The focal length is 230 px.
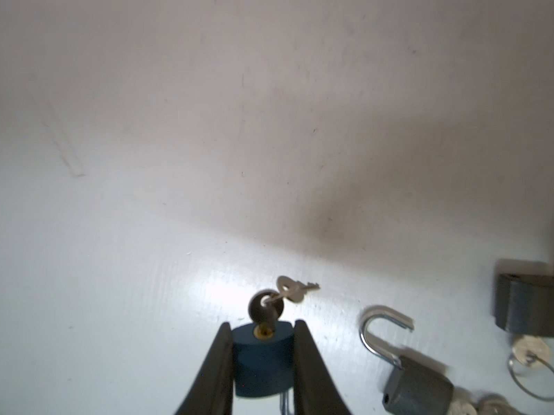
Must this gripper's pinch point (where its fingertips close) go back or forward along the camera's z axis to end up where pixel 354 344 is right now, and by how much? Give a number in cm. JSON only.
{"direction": "forward", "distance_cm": 6.5}

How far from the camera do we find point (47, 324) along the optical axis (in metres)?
0.197

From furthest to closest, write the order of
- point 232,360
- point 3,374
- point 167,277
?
point 3,374 → point 167,277 → point 232,360

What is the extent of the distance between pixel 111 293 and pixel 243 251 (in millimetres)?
119

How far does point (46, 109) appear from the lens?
0.183 m

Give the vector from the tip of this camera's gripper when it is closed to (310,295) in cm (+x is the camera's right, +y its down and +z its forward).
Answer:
(2.9, 0.8, 6.7)

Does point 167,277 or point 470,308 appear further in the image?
point 167,277

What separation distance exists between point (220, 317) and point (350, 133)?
15.2 centimetres

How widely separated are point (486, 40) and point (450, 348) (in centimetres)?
17.3

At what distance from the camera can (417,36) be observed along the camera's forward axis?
0.466 feet

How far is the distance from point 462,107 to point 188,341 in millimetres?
236

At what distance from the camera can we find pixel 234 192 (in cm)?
16.4

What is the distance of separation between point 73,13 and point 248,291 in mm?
247

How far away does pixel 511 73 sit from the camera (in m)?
0.137

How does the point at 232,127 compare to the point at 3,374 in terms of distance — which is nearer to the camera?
the point at 232,127

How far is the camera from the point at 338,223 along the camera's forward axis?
6.14 inches

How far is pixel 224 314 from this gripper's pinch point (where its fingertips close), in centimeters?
8.7

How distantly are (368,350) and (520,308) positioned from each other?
84 millimetres

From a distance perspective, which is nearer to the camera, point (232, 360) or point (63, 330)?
point (232, 360)

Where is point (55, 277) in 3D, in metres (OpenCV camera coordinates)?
(-0.192, 0.056, 0.192)

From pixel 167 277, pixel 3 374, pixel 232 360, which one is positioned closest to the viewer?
pixel 232 360

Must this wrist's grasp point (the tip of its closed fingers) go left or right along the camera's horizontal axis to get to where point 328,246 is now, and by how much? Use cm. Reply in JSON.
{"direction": "right", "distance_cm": 4.0}

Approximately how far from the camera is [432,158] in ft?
0.478

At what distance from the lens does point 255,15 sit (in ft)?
0.505

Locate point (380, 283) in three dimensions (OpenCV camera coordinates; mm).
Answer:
(66, 45, 155)

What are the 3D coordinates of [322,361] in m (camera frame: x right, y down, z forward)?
(0.014, 0.044, 0.073)

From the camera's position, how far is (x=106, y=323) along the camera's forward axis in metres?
0.188
